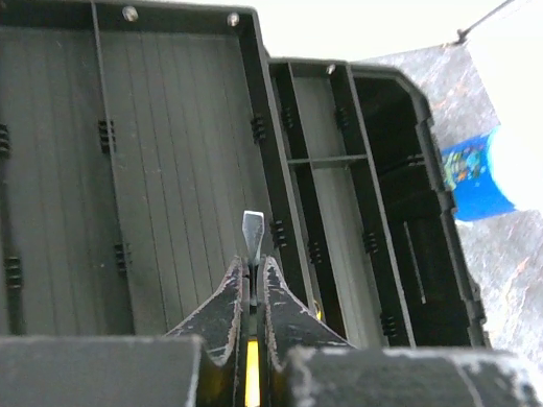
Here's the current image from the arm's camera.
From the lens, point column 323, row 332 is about 8.3 cm away.
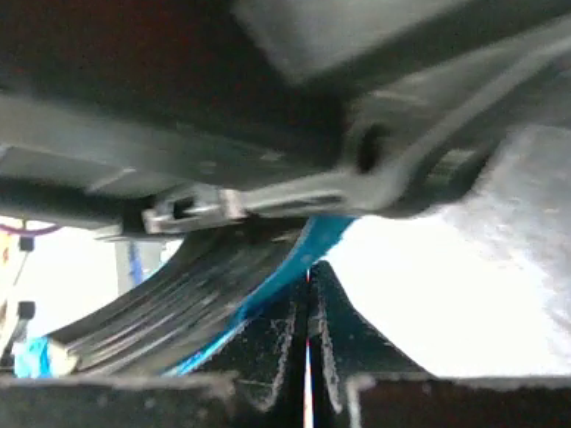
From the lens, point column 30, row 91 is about 6.3 cm away.
